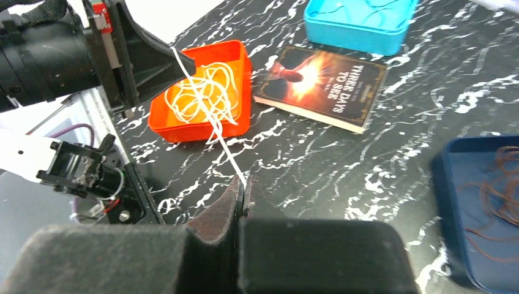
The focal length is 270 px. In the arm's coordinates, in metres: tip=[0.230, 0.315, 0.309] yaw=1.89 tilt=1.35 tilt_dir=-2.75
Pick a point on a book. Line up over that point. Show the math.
Book: pixel (321, 85)
Going straight down, the gripper lands at: (305, 243)
Error right in the picture ≈ 0.056 m
Error up in the picture ≈ 0.271 m
Picture right, in the arm's axes = (cos(yaw), sin(yaw)) = (cos(1.89), sin(1.89)) = (-0.314, 0.949)
Picture up, in the arm's axes = (-sin(yaw), cos(yaw)) = (-0.949, -0.314)
Move = error right · picture right + error up · picture up = 0.056 · (-0.314, 0.949) + 0.271 · (-0.949, -0.314) = (-0.275, -0.032) m
Goal = tip + move = (0.230, 0.315) + (-0.275, -0.032) = (-0.045, 0.283) m
Distance to move = √((-0.275)² + (-0.032)²) = 0.277 m
Lined up before moving (within 0.02 m)? 0.277 ≥ 0.02, so no
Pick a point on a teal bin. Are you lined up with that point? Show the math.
Teal bin: pixel (363, 26)
Going straight down, the gripper lands at: (305, 243)
Error right in the picture ≈ 0.139 m
Error up in the picture ≈ 0.346 m
Picture right, in the arm's axes = (cos(yaw), sin(yaw)) = (cos(1.89), sin(1.89)) = (-0.314, 0.949)
Picture up, in the arm's axes = (-sin(yaw), cos(yaw)) = (-0.949, -0.314)
Move = error right · picture right + error up · picture up = 0.139 · (-0.314, 0.949) + 0.346 · (-0.949, -0.314) = (-0.372, 0.023) m
Goal = tip + move = (0.230, 0.315) + (-0.372, 0.023) = (-0.142, 0.338) m
Distance to move = √((-0.372)² + 0.023²) = 0.373 m
Lined up (within 0.02 m)? 0.373 ≥ 0.02, so no
